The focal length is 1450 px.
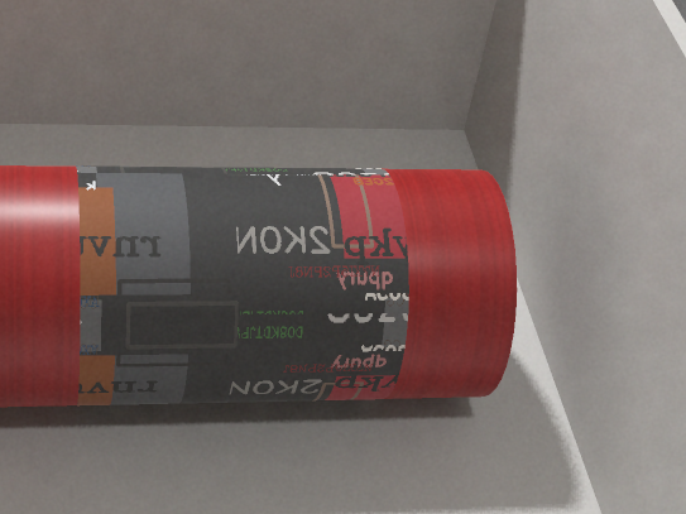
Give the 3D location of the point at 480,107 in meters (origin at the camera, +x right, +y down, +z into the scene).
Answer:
(0.065, -0.070, 0.689)

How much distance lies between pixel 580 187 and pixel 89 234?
0.635ft

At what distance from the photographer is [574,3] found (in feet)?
1.878

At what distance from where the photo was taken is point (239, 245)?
1.654ft

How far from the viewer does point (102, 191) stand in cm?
50.7

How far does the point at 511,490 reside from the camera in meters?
0.548

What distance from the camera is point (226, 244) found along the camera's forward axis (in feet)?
1.652

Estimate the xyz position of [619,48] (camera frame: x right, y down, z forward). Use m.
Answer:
(0.100, -0.075, 0.529)

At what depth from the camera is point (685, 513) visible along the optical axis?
478mm

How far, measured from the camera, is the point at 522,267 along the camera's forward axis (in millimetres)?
632

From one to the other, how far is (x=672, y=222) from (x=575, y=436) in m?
0.120

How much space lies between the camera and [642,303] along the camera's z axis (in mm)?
510

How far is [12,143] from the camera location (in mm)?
658

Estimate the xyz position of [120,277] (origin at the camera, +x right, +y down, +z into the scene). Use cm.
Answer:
(-7.6, 0.7, 49.3)
